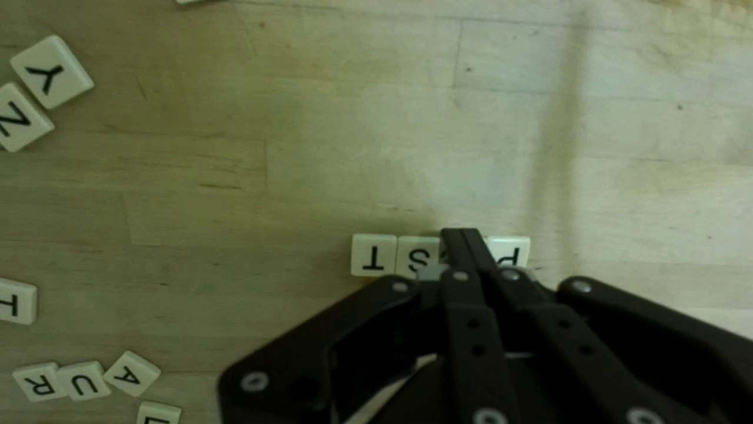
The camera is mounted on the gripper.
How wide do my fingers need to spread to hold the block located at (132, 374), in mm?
19 millimetres
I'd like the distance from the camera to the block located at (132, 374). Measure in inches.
7.8 inches
